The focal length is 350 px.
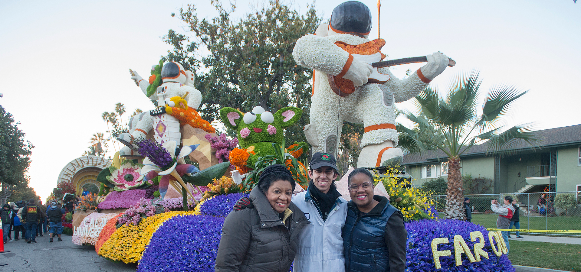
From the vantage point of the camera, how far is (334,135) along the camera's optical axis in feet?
19.5

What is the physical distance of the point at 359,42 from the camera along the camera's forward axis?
5.61 meters

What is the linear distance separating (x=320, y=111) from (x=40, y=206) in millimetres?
13780

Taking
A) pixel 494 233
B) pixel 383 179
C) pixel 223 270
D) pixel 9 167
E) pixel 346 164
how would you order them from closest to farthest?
1. pixel 223 270
2. pixel 494 233
3. pixel 383 179
4. pixel 346 164
5. pixel 9 167

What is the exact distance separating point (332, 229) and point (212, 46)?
1283 centimetres

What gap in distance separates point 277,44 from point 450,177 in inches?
312

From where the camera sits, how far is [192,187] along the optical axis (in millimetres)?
7152

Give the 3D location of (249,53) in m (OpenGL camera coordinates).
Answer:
(-1.56, 3.11, -13.20)

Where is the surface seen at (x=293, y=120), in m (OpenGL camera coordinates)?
(0.07, 0.34, -7.54)

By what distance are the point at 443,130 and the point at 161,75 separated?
8.27 metres

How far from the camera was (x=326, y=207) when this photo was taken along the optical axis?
229cm

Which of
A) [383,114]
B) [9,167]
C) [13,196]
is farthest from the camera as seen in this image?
[13,196]

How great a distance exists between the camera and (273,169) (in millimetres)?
2115

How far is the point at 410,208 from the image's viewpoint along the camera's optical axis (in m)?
4.32

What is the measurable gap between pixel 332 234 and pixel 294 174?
2704 millimetres

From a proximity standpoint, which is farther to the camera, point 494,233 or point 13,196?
point 13,196

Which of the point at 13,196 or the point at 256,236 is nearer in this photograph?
the point at 256,236

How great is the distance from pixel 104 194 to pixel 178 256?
8478mm

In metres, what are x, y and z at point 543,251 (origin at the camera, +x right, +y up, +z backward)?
(5.03, -2.30, -6.97)

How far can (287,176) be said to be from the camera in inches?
82.3

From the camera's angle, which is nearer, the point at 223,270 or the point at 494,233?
the point at 223,270

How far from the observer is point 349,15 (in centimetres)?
561

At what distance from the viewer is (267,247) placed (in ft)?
6.28
